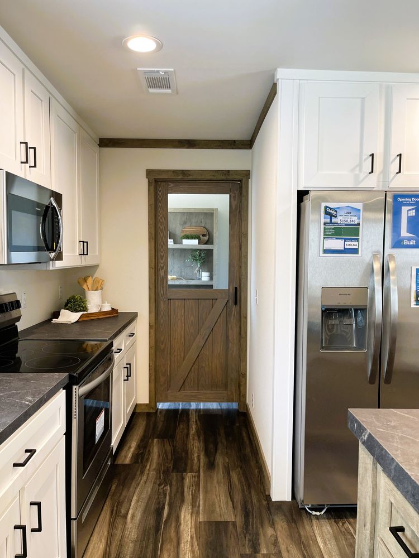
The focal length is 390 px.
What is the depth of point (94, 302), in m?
3.240
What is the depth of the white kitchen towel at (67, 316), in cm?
297.3
